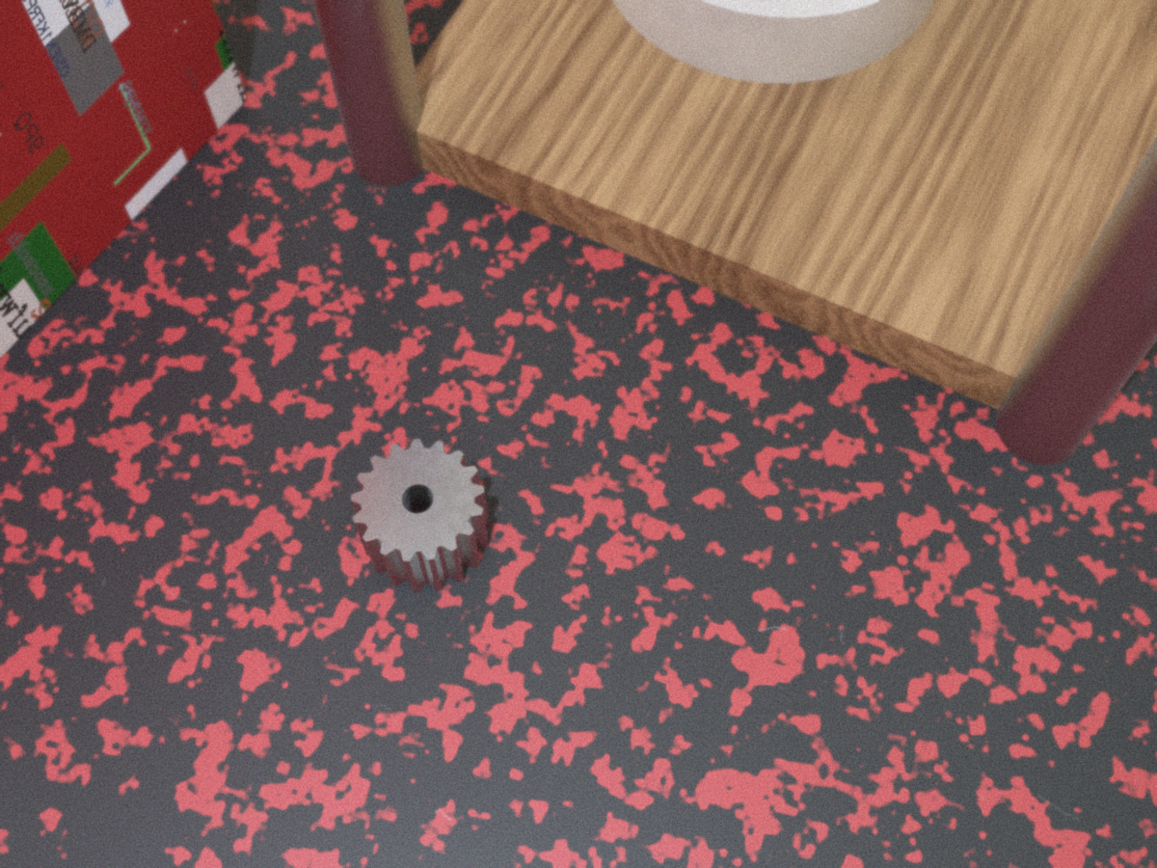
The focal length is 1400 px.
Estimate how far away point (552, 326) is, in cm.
34.8
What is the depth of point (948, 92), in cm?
36.0
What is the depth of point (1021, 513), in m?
0.325
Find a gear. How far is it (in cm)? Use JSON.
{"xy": [428, 533], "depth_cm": 30.2}
